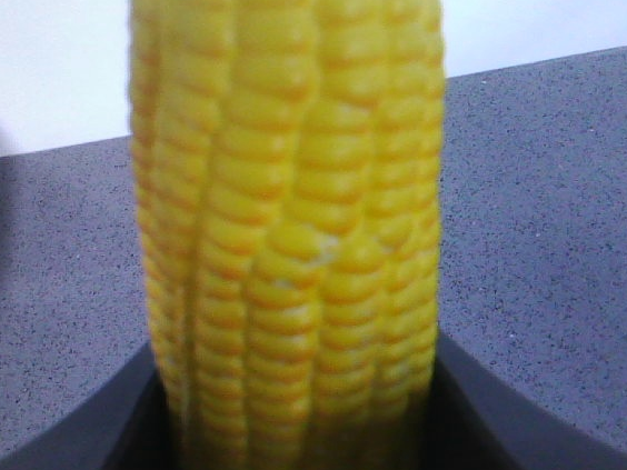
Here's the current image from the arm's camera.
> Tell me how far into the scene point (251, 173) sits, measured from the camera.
about 7.2 centimeters
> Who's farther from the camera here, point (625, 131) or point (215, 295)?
point (625, 131)
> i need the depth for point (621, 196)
about 45.4 centimeters
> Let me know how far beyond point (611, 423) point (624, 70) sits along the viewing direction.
about 11.3 centimeters
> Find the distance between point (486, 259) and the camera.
about 44.5 centimeters
